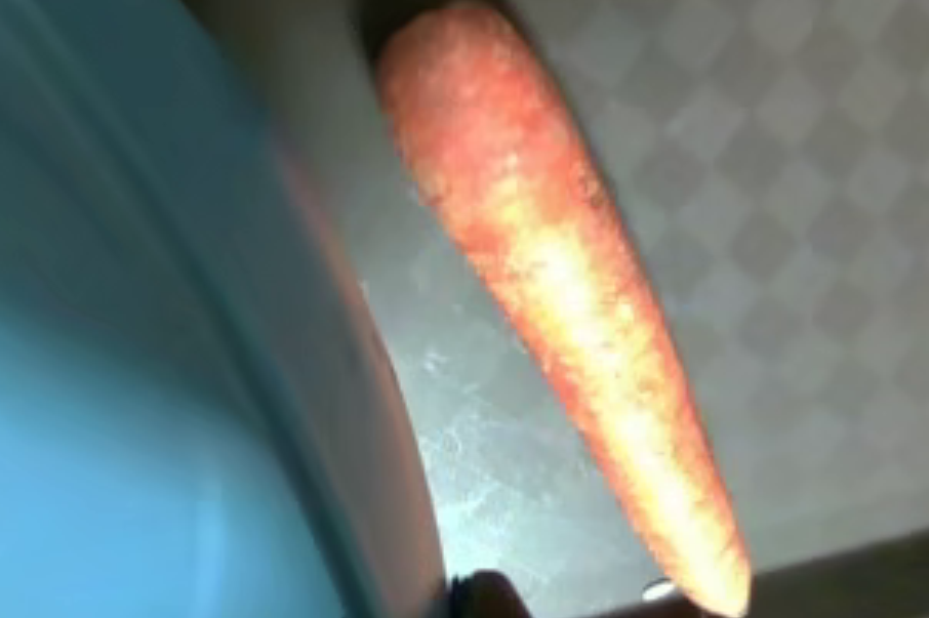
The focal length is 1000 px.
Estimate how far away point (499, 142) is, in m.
0.158
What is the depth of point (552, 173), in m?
0.162
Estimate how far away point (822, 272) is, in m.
0.203
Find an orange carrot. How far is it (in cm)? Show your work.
Location: (484, 127)
Edge pixels: (526, 345), (648, 279)
Size in the image = √((648 - 526)² + (345 - 279)²) = 139 px
Actual size ≈ 2.4 cm
Depth = focal length · actual size / size in the image = 1000 · 2.4 / 139 = 17.3 cm
